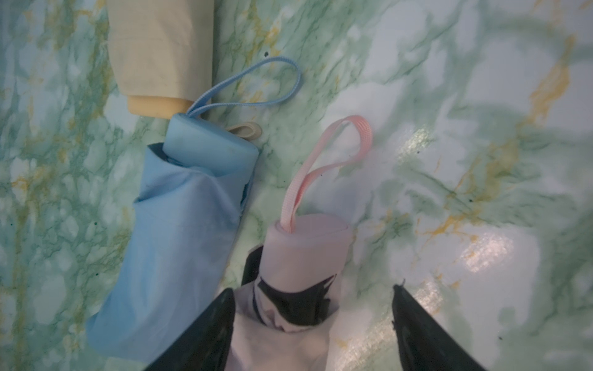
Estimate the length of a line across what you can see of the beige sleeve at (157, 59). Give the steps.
True size ≈ 6.5 cm
Opposite edges: (109, 59), (212, 59)
Size in the image = 212 - 109 = 103 px
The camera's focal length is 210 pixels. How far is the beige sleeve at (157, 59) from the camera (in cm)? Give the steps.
Distance = focal length * true size / size in the image = 210 * 6.5 / 103 = 13.3 cm
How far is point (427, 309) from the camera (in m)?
0.121
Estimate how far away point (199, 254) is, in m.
0.133
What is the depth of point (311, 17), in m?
0.131
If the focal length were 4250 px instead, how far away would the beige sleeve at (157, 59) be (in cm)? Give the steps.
Distance = focal length * true size / size in the image = 4250 * 6.5 / 103 = 268.2 cm
